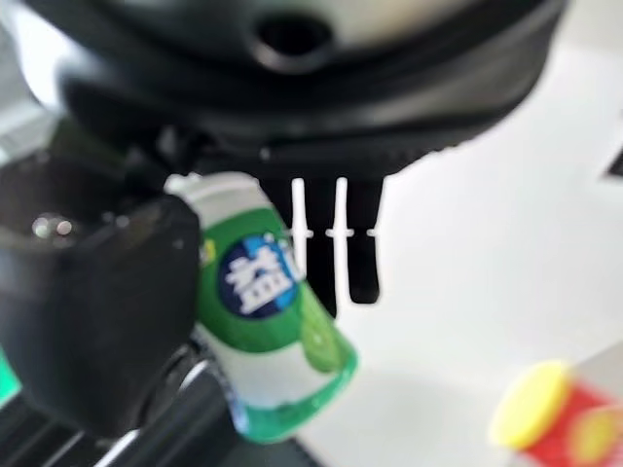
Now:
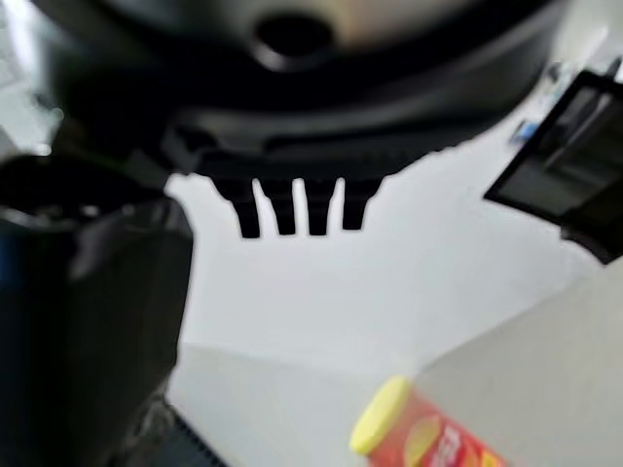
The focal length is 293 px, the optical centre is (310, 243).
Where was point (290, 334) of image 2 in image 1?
[391, 330]
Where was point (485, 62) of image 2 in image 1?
on the gripper
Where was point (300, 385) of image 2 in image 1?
[407, 385]
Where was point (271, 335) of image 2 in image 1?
[370, 331]
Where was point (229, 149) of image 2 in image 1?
on the gripper
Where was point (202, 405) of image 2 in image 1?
hidden
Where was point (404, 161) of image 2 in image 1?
on the gripper
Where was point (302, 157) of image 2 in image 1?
on the gripper
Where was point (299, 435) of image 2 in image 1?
[411, 438]
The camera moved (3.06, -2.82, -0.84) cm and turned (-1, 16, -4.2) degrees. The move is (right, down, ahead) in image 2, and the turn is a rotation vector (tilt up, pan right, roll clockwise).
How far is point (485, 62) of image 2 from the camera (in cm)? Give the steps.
Same point in image 1: it moves with the camera, so can't triangulate
Depth ≈ 4.9 cm
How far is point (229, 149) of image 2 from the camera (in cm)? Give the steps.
Same point in image 1: it moves with the camera, so can't triangulate
Depth ≈ 6.2 cm
